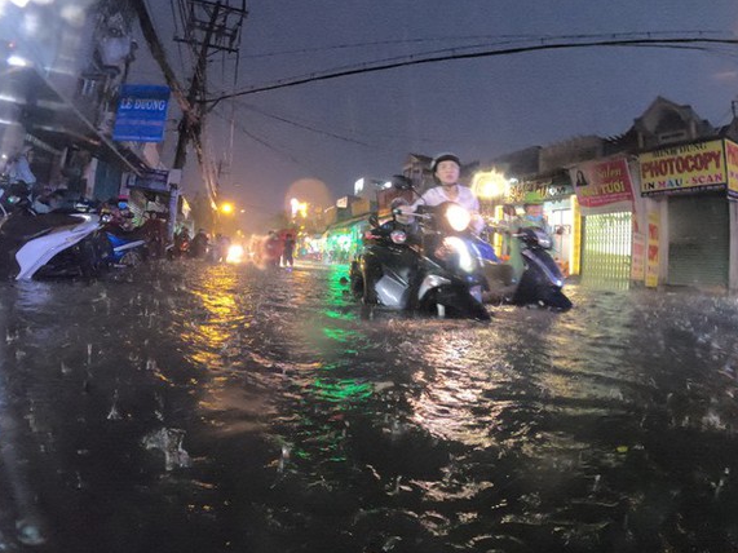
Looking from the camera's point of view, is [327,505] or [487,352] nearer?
[327,505]

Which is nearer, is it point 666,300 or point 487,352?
point 487,352

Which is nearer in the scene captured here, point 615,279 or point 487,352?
point 487,352

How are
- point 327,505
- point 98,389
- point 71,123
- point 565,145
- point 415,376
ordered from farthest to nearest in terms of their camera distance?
point 565,145 → point 71,123 → point 415,376 → point 98,389 → point 327,505

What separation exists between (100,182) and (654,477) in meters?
24.6

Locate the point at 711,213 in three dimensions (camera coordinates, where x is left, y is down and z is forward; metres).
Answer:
(-11.54, -2.12, 15.67)

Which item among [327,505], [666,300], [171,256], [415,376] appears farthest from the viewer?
[171,256]

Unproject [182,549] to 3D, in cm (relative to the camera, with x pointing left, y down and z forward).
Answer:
(47, 69, 119)

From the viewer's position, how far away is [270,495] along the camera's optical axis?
1.45m

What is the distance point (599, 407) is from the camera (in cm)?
243

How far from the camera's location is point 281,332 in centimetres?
412

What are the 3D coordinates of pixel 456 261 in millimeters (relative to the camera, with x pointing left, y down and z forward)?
(-1003, -172, 5314)

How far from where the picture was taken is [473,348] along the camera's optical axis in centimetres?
369

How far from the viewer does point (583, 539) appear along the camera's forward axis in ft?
4.39

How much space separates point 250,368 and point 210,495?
146 centimetres

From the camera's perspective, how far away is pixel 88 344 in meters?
3.22

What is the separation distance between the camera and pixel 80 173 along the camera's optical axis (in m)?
18.4

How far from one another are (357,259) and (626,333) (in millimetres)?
4029

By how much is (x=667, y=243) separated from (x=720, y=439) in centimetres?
1740

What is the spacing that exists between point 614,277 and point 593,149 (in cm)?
911

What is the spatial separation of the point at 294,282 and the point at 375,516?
31.5ft

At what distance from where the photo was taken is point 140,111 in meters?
17.5

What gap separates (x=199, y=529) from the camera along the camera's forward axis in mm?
1269
